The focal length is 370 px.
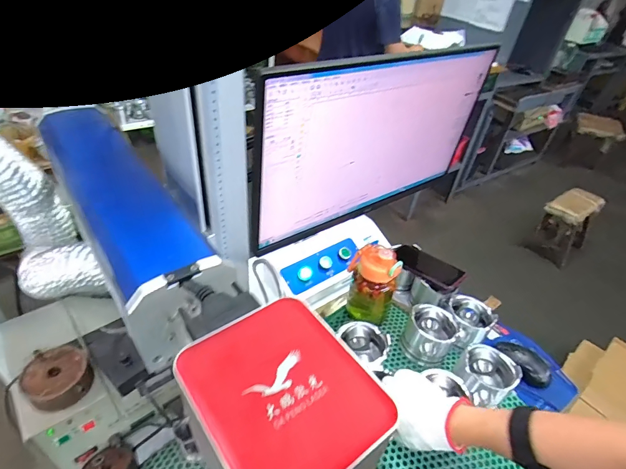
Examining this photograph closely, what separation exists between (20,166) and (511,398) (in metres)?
0.914

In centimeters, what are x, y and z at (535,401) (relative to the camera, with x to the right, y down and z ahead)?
(42.7, 32.1, 71.7)

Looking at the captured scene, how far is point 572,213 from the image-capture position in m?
2.168

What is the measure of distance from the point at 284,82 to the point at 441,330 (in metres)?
0.565

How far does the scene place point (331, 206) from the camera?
638 mm

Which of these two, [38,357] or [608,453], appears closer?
[608,453]

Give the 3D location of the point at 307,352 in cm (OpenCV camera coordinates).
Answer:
(-0.4, 7.9, 25.1)

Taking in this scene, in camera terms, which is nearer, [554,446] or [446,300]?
[554,446]

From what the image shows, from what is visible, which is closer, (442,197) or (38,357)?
(38,357)

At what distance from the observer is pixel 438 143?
0.743m

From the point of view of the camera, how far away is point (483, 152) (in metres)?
2.595

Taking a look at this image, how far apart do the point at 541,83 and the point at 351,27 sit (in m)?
1.423

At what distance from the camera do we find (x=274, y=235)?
0.592 m

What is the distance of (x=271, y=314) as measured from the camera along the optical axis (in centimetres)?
26.9

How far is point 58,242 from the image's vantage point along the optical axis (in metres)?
0.663

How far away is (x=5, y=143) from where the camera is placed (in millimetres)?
539

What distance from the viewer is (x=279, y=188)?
1.715 feet

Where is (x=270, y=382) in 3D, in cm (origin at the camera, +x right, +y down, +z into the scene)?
(-2.7, 9.2, 23.3)

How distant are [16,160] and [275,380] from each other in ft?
1.859

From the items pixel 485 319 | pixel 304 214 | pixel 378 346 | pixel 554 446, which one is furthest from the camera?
pixel 485 319

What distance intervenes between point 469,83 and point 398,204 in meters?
1.841

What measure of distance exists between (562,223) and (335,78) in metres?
2.313

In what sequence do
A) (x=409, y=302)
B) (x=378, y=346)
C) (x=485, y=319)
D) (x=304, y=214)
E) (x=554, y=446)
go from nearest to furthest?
(x=554, y=446) < (x=304, y=214) < (x=378, y=346) < (x=485, y=319) < (x=409, y=302)
